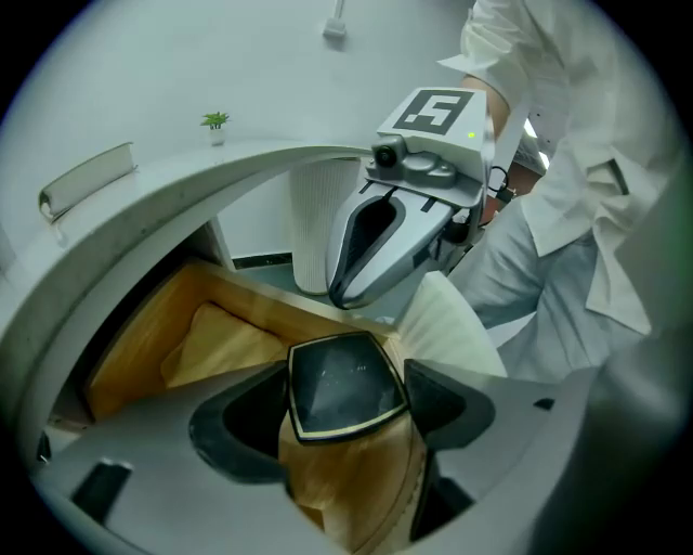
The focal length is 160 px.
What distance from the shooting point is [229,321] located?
219 millimetres

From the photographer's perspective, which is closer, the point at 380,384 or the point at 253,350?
the point at 380,384

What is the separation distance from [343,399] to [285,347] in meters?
0.163

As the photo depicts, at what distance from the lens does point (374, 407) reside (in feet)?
0.249

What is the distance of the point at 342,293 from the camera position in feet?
0.388

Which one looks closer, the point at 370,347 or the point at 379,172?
the point at 370,347

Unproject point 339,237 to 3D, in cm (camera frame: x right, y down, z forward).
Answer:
(-0.4, -3.5, 14.0)

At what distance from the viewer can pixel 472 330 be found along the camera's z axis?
84mm

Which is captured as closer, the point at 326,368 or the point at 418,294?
the point at 326,368

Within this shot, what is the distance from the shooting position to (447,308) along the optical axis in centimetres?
10.1

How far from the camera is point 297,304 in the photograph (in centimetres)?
16.5

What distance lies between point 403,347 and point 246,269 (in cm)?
123.4

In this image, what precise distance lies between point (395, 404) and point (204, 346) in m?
0.256

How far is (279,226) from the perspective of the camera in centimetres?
98.3

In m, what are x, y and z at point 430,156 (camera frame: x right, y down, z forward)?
(0.065, -0.092, 0.099)

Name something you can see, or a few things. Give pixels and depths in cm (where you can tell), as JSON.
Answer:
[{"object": "yellow cloth", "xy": [222, 332], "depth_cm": 20.6}, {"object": "drawer", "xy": [141, 324]}, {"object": "black makeup compact", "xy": [340, 379], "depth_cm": 9.0}, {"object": "white ribbed pedestal", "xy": [318, 228], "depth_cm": 67.3}]

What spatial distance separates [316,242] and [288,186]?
0.858 ft

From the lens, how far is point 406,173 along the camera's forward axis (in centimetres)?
11.5
